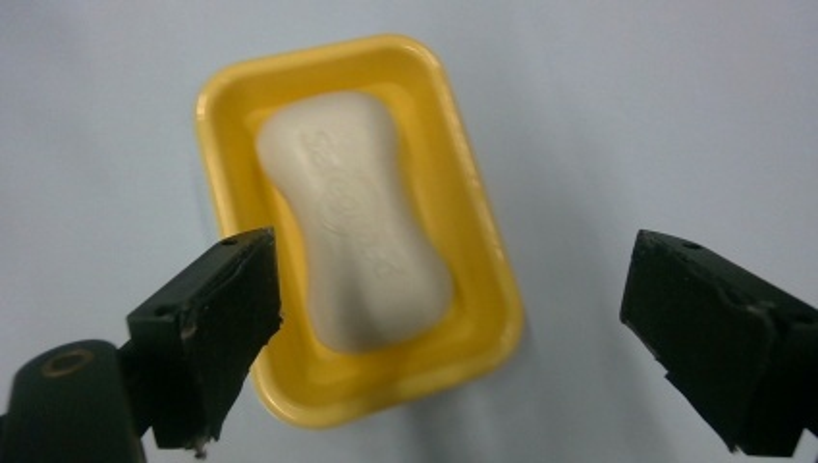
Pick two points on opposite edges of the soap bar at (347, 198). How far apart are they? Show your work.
Actual size ≈ 8.8 cm
Edge pixels: (313, 96), (395, 342)
Size in pixels = sqrt((395 - 313)^2 + (342 - 96)^2) = 259 px
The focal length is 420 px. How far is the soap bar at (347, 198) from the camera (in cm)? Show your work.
Distance from the camera = focal length * actual size / size in pixels = 420 * 8.8 / 259 = 14.3 cm
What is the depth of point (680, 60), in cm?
21.5
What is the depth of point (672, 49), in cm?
21.6
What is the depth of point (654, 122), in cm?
20.7
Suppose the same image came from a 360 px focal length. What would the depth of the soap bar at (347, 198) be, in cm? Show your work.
Distance from the camera = focal length * actual size / size in pixels = 360 * 8.8 / 259 = 12.2 cm
